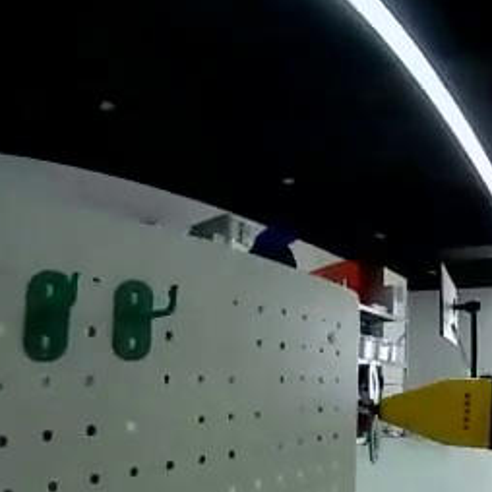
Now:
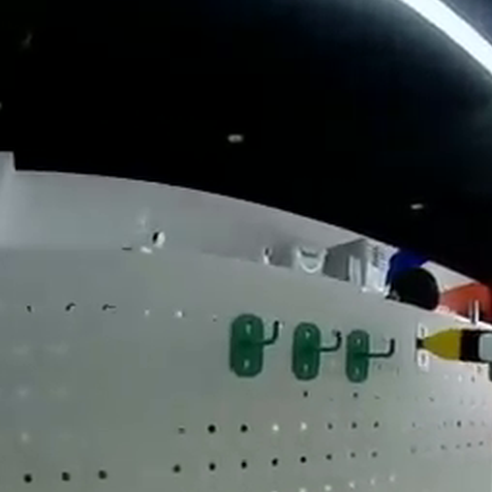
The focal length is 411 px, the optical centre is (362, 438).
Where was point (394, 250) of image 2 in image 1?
[261, 228]
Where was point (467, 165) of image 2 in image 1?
[346, 140]
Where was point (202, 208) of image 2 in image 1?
[67, 183]
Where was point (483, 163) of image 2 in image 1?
[363, 138]
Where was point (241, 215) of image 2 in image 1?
[106, 191]
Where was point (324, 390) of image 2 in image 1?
[83, 374]
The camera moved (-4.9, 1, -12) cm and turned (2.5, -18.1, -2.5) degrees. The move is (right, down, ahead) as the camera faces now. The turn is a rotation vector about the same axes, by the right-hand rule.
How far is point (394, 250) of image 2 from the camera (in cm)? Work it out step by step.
Same point in image 1: (261, 228)
Lens distortion: too large to triangulate
Depth: about 371.0 cm
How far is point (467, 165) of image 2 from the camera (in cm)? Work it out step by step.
Same point in image 1: (346, 140)
Lens distortion: too large to triangulate
Depth: about 250.2 cm
